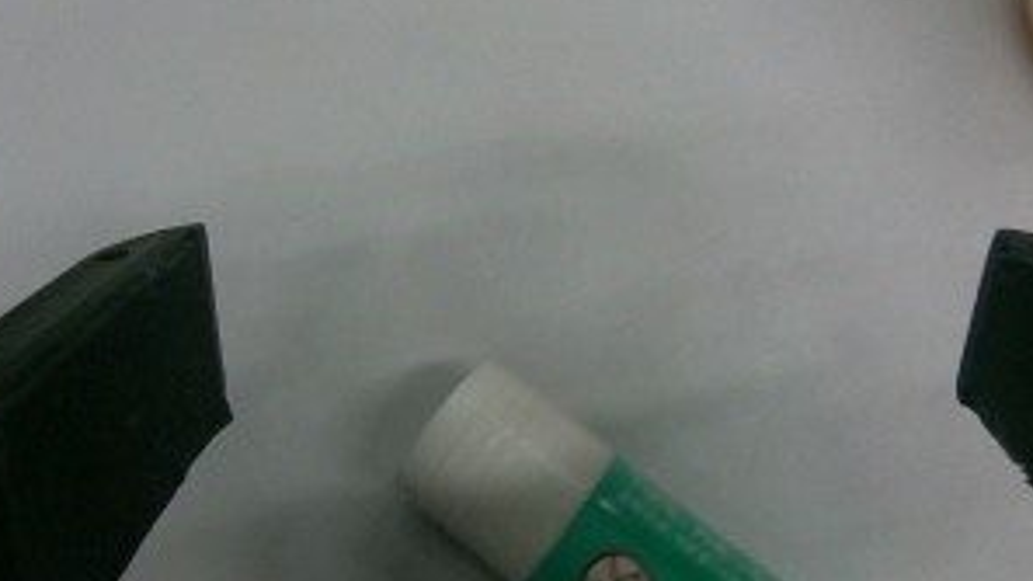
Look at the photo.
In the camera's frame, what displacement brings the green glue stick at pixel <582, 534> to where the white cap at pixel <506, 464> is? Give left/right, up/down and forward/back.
Left by 1.2 centimetres, up by 0.9 centimetres and forward by 0.4 centimetres.
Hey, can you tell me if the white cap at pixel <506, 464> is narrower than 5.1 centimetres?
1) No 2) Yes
2)
